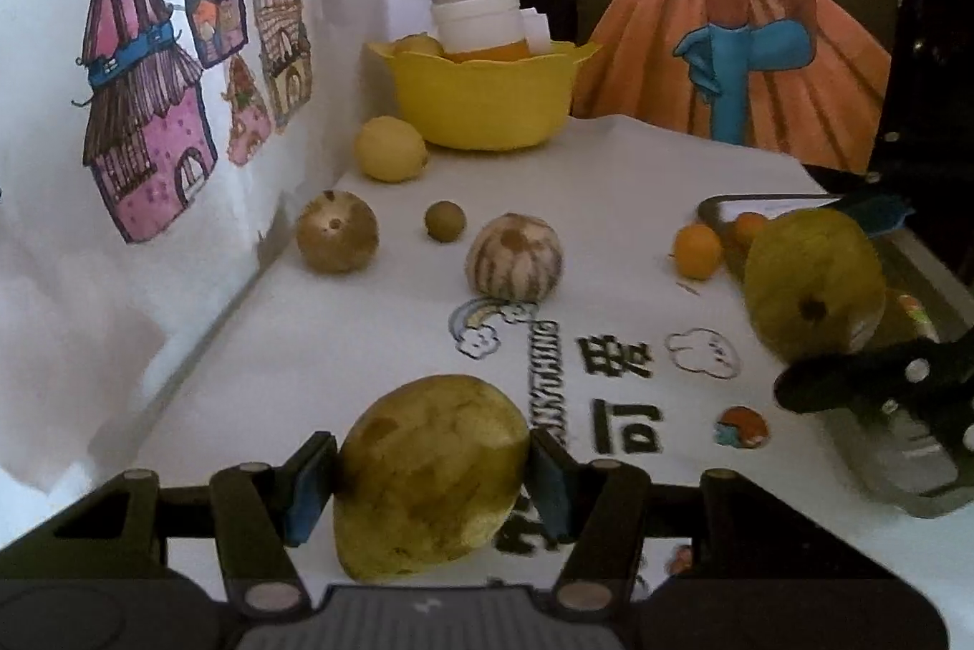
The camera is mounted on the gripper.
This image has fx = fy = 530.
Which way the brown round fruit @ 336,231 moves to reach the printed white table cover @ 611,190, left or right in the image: right.
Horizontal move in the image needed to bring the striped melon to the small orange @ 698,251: right.
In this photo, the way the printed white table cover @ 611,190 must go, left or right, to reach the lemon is left.
